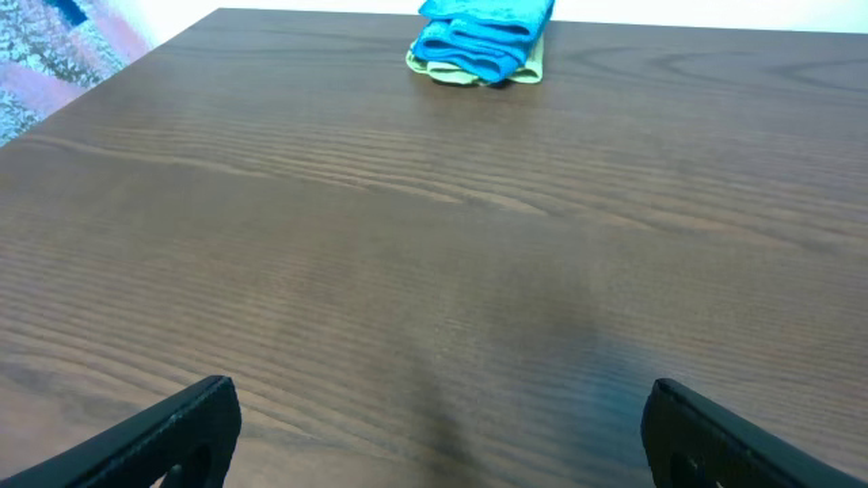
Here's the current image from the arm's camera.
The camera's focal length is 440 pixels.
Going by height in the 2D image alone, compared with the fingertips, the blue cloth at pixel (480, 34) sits higher.
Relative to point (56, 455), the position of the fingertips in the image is higher.
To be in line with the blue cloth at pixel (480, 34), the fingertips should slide 41 millimetres right.
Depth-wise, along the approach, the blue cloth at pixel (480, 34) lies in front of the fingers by 386 millimetres.
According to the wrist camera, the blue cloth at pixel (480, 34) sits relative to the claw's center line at 68 millimetres up.
